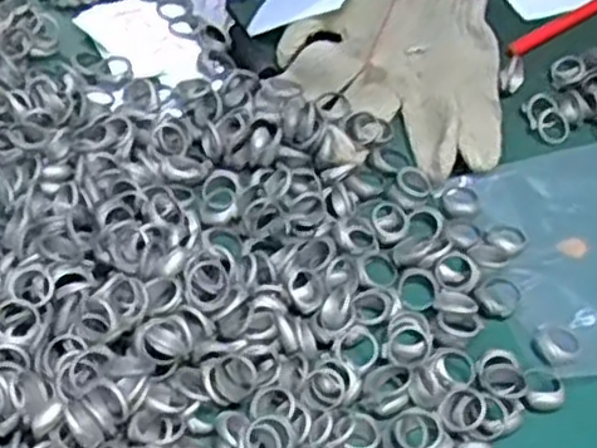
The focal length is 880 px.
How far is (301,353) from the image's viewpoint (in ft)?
1.362

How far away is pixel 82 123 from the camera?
0.510 m

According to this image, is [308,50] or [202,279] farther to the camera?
[308,50]

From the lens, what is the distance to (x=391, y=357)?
0.425 metres

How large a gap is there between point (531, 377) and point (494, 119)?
0.572 feet

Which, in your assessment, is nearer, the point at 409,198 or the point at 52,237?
the point at 52,237

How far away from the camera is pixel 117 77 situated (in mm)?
554

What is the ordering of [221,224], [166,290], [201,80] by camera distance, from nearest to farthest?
[166,290]
[221,224]
[201,80]

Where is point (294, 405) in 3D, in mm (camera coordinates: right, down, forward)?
(-2, 83, 398)

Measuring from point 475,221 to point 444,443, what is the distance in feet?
0.475

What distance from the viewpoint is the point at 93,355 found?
0.402m

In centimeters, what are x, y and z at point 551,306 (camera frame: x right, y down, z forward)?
(13.0, 4.3, 45.3)

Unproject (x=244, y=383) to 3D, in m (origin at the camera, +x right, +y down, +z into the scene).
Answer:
(-0.025, 0.074, 0.407)

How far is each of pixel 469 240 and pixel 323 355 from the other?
0.364ft

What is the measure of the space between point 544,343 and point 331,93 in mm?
205

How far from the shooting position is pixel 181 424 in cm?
39.2

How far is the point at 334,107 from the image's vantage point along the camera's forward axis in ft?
1.777

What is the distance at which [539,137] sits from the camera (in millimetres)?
545

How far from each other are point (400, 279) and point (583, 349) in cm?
9.9

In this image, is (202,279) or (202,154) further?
(202,154)

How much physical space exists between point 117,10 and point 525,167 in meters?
0.290

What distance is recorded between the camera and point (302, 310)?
0.445 meters

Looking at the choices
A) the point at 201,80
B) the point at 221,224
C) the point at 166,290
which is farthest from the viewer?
the point at 201,80
